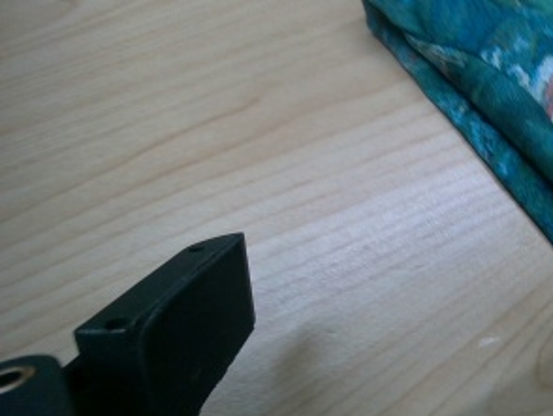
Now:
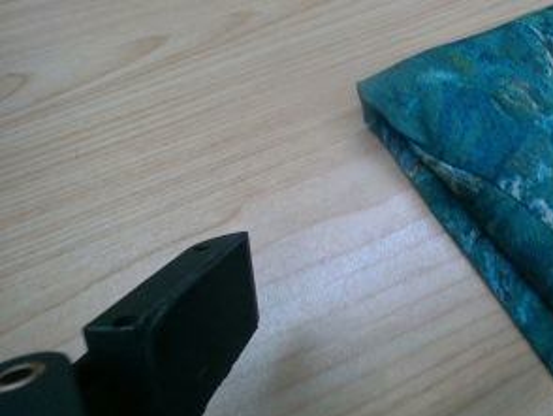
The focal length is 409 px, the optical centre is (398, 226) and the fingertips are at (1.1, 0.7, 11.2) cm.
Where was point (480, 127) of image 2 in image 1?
[465, 11]
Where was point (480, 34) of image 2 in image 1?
out of view
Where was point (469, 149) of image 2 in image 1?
[455, 30]
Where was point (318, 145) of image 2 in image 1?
[326, 48]
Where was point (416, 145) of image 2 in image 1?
[411, 36]
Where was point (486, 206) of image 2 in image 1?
[470, 76]
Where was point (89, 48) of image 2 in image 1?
out of view
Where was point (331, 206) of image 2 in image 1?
[338, 93]
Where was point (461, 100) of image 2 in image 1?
out of view
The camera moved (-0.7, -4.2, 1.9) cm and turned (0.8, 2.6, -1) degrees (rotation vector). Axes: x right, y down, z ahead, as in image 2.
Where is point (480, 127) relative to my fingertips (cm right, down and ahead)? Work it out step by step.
Same point in image 1: (465, 11)
Lens distortion: small
Corrected for the turn = (465, 11) rotated by (-0.8, -2.6, 1) degrees = (449, 21)
Disparity in y = 21 - 127 = -106 px
Pixels from centre = 21 - 226 = -205 px
Depth = (focal length * move down - pixels from centre * move ahead) / disparity = (409 * (-4.2) - (-205) * 1.9) / (-106) = (-1717.8 - (-389.5)) / (-106) = -1328.3 / (-106) = 12.5 cm
Right of the camera = (x - centre x) * depth / focal length = (480 - 398) * 12.5 / 409 = 2.5 cm
Down from the camera = (y - centre y) * depth / focal length = (127 - 226) * 12.5 / 409 = -3.0 cm
Offset = (right, down, depth) - fingertips = (2.5, -3.0, 12.5) - (1.1, 0.7, 11.2) = (1.4, -3.7, 1.3) cm
Is that point where the fingertips would close? no
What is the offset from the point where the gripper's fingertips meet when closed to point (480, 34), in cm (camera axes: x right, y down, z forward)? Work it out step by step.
Same point in image 1: out of view, so can't triangulate
Depth by eye ~ 15.3 cm
Right of the camera = (x - centre x) * depth / focal length = (480 - 398) * 15.3 / 409 = 3.1 cm
Down from the camera = (y - centre y) * depth / focal length = (34 - 226) * 15.3 / 409 = -7.2 cm
Offset = (right, down, depth) - fingertips = (3.1, -7.2, 15.3) - (1.1, 0.7, 11.2) = (2.0, -7.9, 4.1) cm
Is that point where the fingertips would close? no
